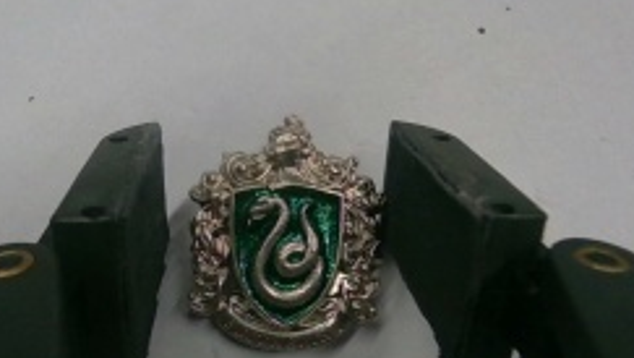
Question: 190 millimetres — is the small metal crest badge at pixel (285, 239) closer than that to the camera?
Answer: Yep

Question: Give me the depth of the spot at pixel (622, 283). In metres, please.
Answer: About 0.069 metres

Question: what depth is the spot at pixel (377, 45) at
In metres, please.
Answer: About 0.134 metres

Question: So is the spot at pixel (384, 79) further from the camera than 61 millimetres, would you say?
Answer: Yep

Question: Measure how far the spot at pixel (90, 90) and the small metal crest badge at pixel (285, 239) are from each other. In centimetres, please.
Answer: About 5.6 centimetres

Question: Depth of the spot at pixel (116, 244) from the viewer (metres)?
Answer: About 0.068 metres

